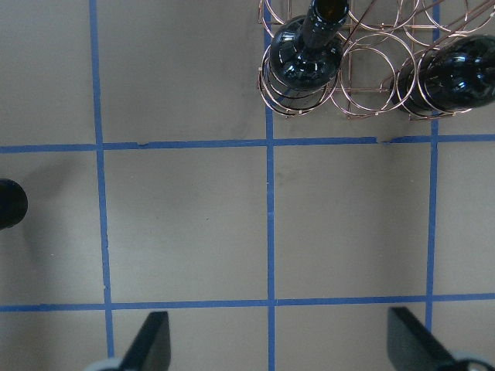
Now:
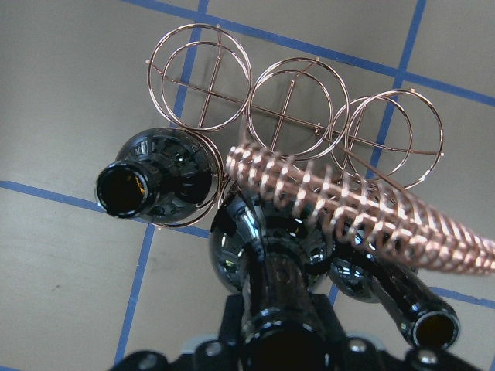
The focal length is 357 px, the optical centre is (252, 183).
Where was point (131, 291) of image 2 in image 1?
[268, 206]
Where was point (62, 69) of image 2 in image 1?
[171, 41]
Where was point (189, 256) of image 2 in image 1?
[307, 163]
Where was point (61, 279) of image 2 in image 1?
[209, 212]
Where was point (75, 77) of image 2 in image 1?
[182, 44]
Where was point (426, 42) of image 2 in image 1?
out of view
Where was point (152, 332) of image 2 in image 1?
[293, 237]
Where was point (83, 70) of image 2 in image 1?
[188, 36]
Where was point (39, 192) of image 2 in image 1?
[175, 144]
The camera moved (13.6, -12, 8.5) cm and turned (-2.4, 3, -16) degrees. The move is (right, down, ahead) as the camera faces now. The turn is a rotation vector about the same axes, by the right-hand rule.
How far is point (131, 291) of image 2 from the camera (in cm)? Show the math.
In image 1: (268, 206)
Lens distortion: small
With the camera's turn undone = (268, 206) rotated by (2.4, -3, 16) degrees = (245, 192)
Shift in x = 245 - 131 = 114 px
Pixels from centre = 245 - 252 = -7 px
Depth = (focal length * move right - pixels from centre * move ahead) / shift = (357 * 13.6 - (-7) * 8.5) / 114 = (4855.2 - (-59.5)) / 114 = 4914.7 / 114 = 43.1 cm
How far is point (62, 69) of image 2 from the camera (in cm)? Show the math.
In image 1: (171, 41)
Lens distortion: small
With the camera's turn undone = (171, 41) rotated by (2.4, -3, 16) degrees = (196, 2)
Shift in x = 196 - 62 = 134 px
Pixels from centre = 196 - 252 = -56 px
Depth = (focal length * move right - pixels from centre * move ahead) / shift = (357 * 13.6 - (-56) * 8.5) / 134 = (4855.2 - (-476)) / 134 = 5331.2 / 134 = 39.8 cm
